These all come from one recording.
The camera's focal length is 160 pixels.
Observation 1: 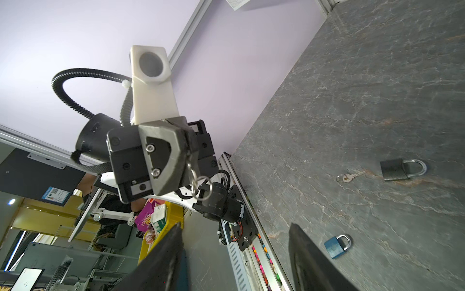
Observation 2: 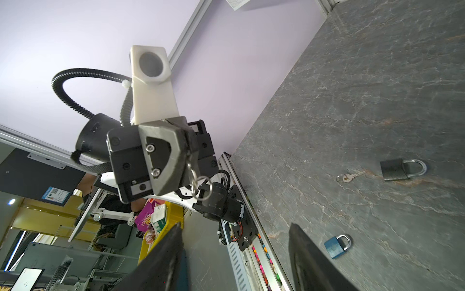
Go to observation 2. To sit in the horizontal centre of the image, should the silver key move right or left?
left
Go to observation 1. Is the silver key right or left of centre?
right
